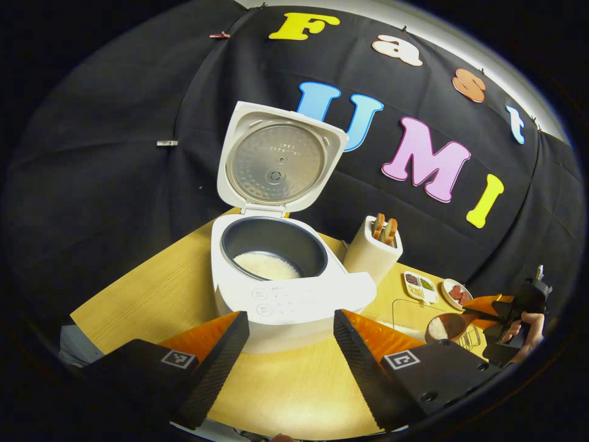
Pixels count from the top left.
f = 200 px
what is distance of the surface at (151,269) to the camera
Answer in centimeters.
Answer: Approximately 35.6 cm.
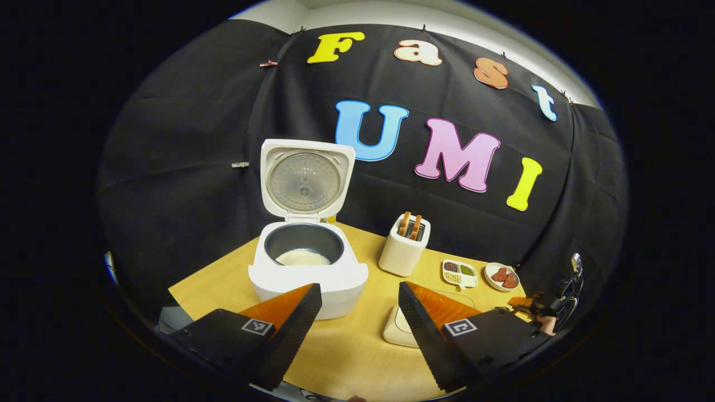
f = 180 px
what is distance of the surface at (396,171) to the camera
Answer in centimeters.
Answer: Approximately 74.7 cm.
